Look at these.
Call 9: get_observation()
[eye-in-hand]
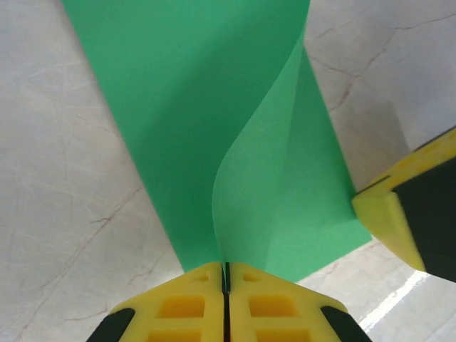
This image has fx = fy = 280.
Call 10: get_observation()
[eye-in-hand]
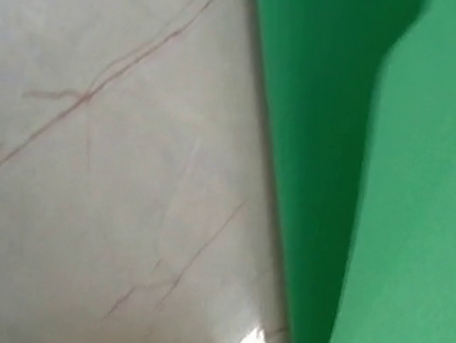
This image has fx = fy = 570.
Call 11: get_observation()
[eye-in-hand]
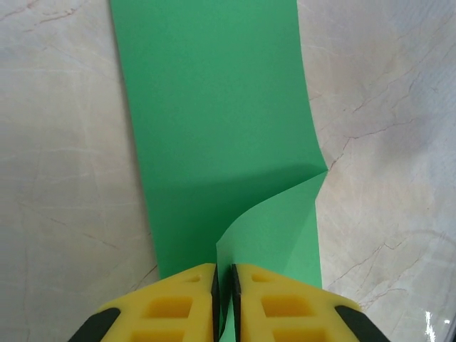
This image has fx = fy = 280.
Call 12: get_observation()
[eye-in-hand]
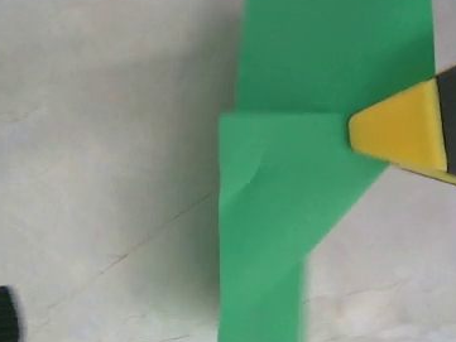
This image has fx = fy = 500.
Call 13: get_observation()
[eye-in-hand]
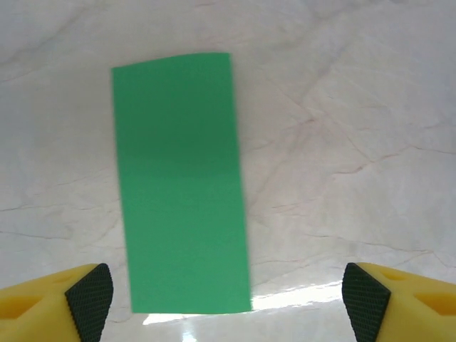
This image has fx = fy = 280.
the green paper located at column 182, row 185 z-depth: 217mm.
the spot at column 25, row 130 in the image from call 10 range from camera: 76mm.
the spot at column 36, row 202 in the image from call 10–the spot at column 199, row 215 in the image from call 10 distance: 24mm.
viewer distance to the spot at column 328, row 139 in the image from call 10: 97mm.
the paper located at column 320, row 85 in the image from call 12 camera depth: 214mm.
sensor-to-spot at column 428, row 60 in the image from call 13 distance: 223mm.
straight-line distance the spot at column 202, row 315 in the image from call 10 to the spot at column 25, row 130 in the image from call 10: 37mm.
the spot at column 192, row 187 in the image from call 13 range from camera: 217mm.
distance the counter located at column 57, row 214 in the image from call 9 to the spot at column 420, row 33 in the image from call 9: 198mm.
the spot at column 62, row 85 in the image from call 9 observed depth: 112mm.
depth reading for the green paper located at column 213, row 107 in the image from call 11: 115mm.
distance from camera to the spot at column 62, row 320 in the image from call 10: 77mm.
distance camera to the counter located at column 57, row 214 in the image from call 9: 113mm.
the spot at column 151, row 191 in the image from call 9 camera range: 121mm.
